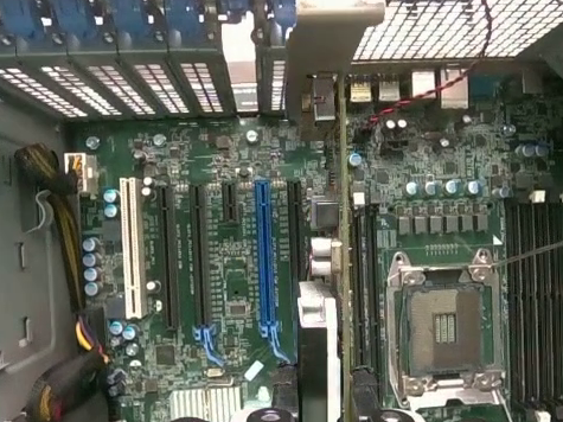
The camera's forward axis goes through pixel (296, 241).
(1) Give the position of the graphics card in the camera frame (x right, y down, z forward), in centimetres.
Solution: [0.7, 3.2, 13.3]
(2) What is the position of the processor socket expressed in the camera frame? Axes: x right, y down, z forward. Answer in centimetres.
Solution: [9.7, 5.5, 30.7]
